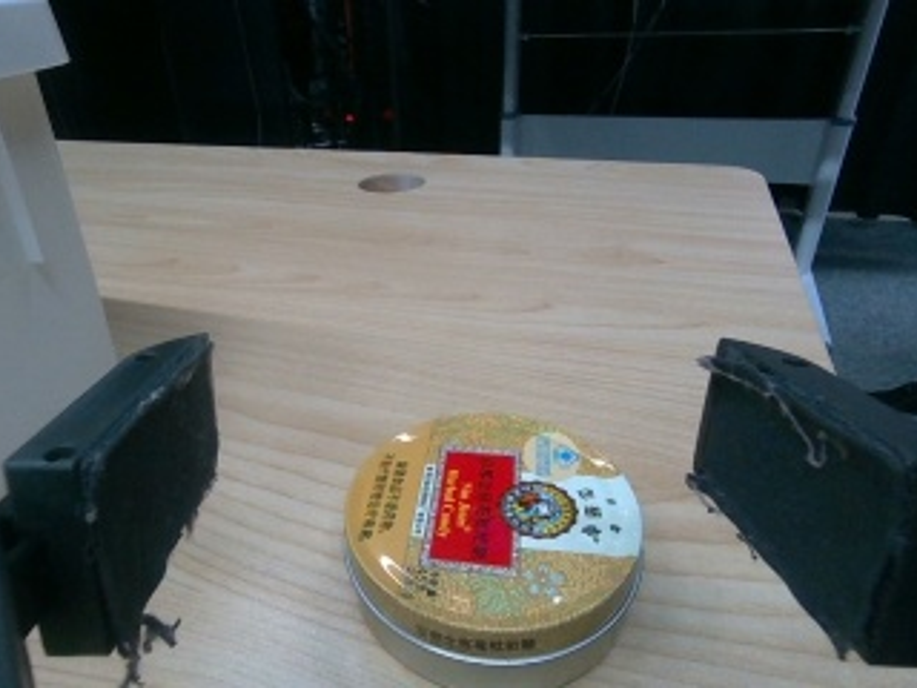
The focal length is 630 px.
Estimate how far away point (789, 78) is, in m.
1.539
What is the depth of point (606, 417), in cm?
21.6
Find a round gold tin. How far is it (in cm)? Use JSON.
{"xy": [494, 531], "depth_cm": 14.3}
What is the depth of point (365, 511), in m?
0.151
